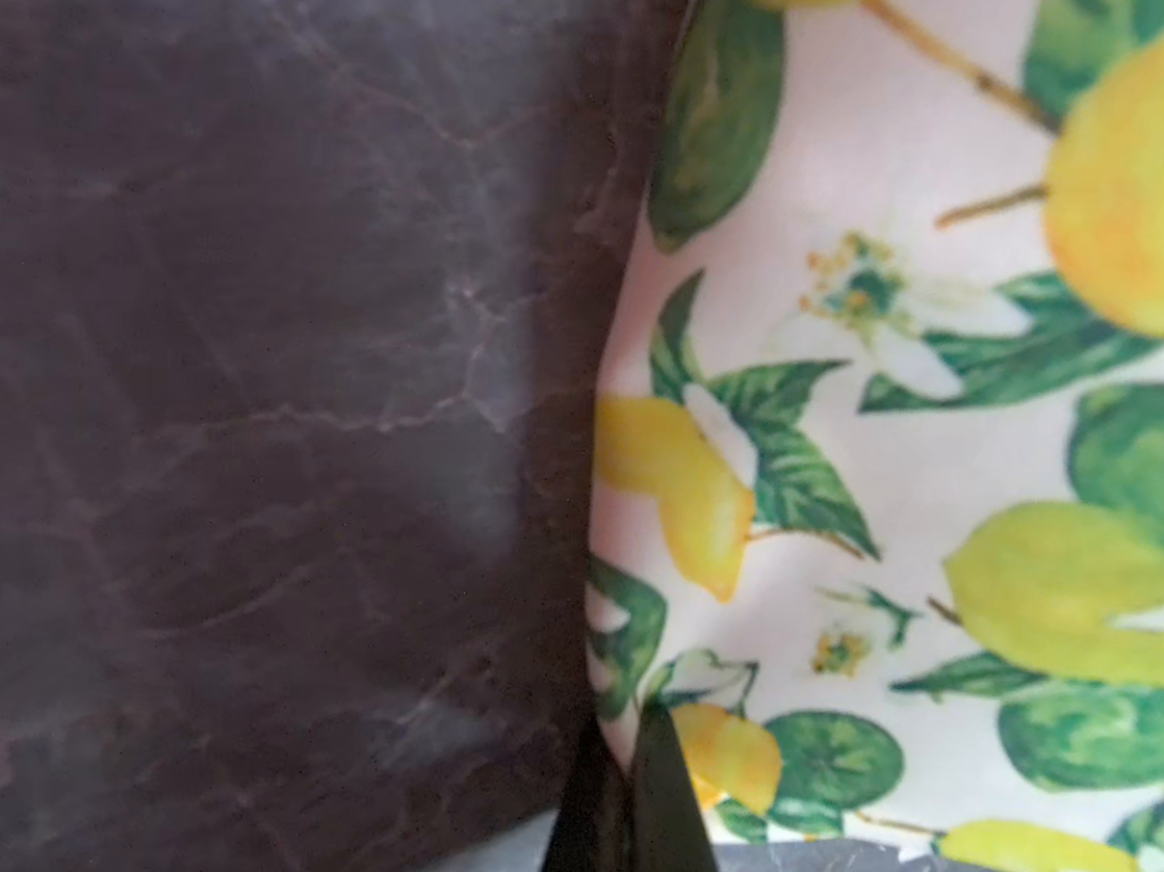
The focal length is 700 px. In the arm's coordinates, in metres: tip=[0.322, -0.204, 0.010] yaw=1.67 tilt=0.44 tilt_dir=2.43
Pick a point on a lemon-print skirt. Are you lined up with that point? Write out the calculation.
Lemon-print skirt: pixel (1093, 576)
Going straight down, the gripper lands at: (610, 739)
Error right in the image ≈ 0.037 m
Error up in the image ≈ 0.035 m
Image right, in the arm's axes = (cos(yaw), sin(yaw)) = (cos(1.67), sin(1.67)) = (-0.099, 0.995)
Image up, in the arm's axes = (-sin(yaw), cos(yaw)) = (-0.995, -0.099)
Move = error right · image right + error up · image up = 0.037 · (-0.099, 0.995) + 0.035 · (-0.995, -0.099) = (-0.038, 0.033) m
New position = tip + move = (0.322, -0.204) + (-0.038, 0.033) = (0.284, -0.171) m
Distance to move = √((-0.038)² + 0.033²) = 0.050 m
Lined up (within 0.02 m)? 0.050 ≥ 0.02, so no
